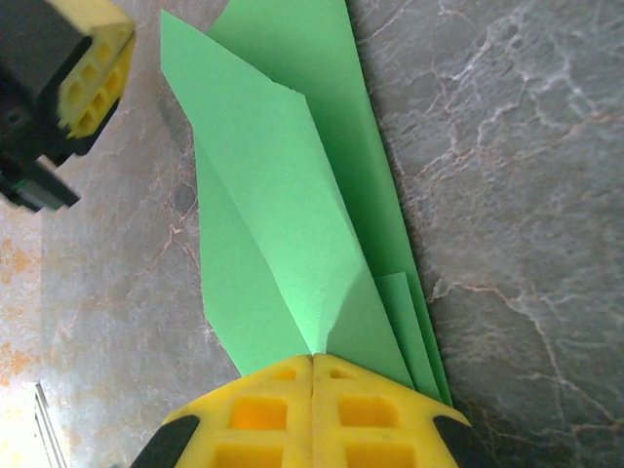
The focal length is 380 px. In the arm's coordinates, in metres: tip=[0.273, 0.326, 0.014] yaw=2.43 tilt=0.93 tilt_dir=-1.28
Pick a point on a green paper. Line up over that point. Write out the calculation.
Green paper: at (289, 285)
Going straight down, the gripper lands at: (335, 368)
Offset right in the picture ≈ -0.016 m
Offset up in the picture ≈ 0.020 m
Picture right, in the arm's axes = (cos(yaw), sin(yaw)) = (cos(2.43), sin(2.43)) = (-0.757, 0.653)
Picture up, in the arm's axes = (-sin(yaw), cos(yaw)) = (-0.653, -0.757)
Move = offset right * picture right + offset up * picture up = -0.016 * (-0.757, 0.653) + 0.020 * (-0.653, -0.757) = (-0.001, -0.026) m
Goal = tip + move = (0.273, 0.326) + (-0.001, -0.026) = (0.272, 0.300) m
Distance to move = sqrt((-0.001)^2 + (-0.026)^2) = 0.026 m
Lined up before the move (within 0.02 m)? 0.026 >= 0.02, so no
